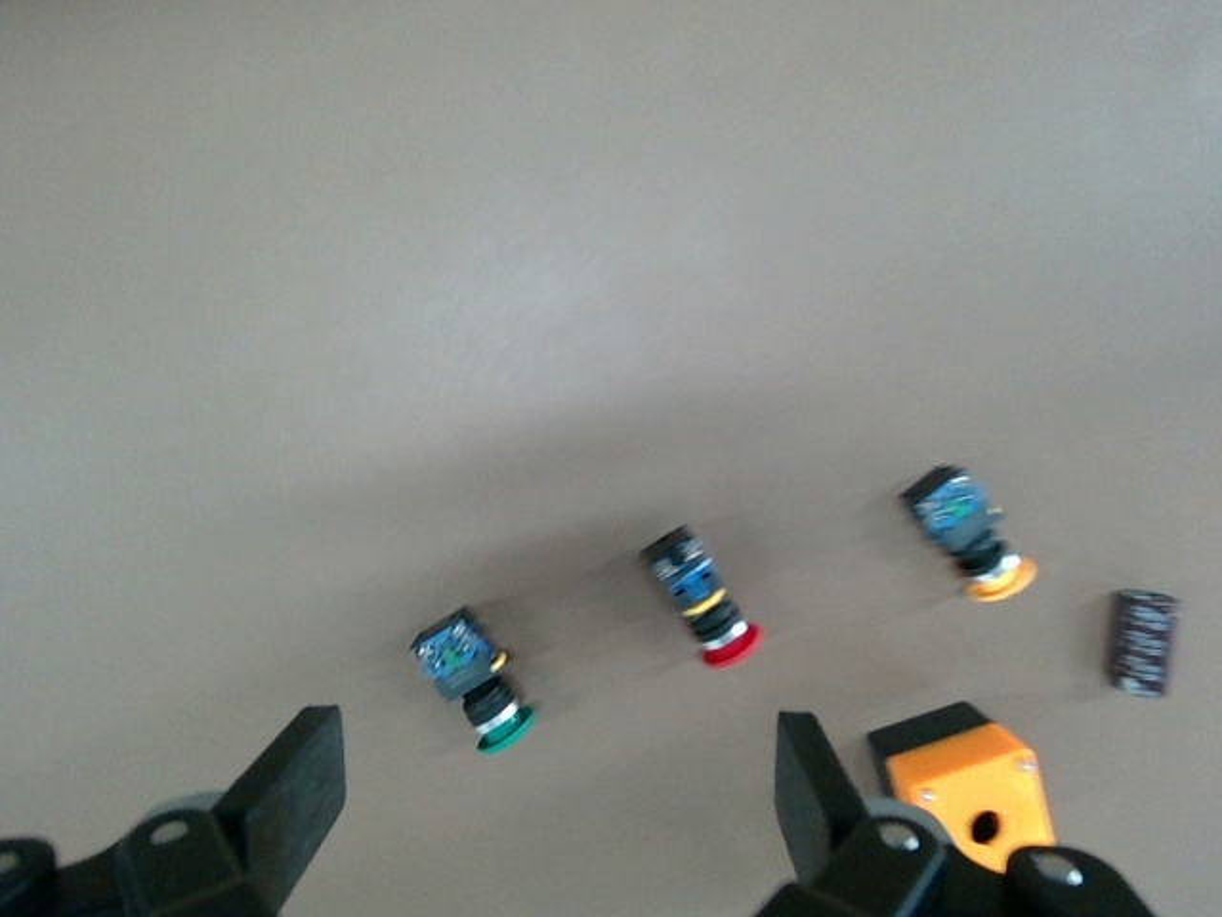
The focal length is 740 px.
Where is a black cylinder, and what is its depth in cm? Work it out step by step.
Position in the image: (1142, 639)
Opposite edges: (1132, 694), (1145, 590)
Apparent span = √((1145 - 1132)² + (694 - 590)²) = 105 px
Actual span ≈ 6.6 cm
Depth = focal length · actual span / apparent span = 740 · 6.6 / 105 = 46.5 cm
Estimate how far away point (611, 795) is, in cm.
46.6
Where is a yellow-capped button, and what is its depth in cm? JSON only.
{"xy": [970, 533], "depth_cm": 43.4}
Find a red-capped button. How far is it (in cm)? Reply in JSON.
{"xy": [699, 604], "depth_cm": 41.5}
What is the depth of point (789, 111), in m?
0.42
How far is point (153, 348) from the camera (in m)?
0.41
